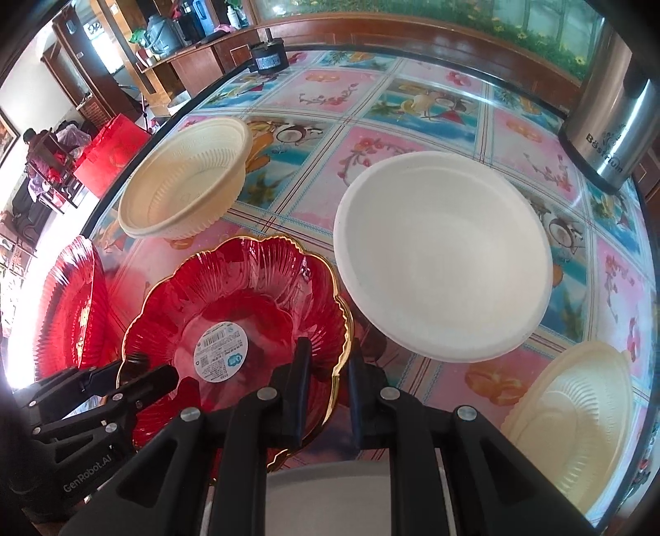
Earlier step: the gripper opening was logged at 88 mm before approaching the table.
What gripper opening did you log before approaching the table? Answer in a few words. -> 88 mm
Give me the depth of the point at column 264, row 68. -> 31.3 cm
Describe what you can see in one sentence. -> Black gripper jaws reach over a table with a colourful patterned cover, which holds red gold-rimmed dishes, cream and white bowls and a shiny metal container, with a cluttered room behind.
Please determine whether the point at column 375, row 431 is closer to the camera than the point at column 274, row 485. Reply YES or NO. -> YES
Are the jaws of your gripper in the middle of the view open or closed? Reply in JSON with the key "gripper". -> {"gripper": "open"}
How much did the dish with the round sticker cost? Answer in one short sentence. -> I can't tell its price from the photo.
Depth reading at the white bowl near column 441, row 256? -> 16.3 cm
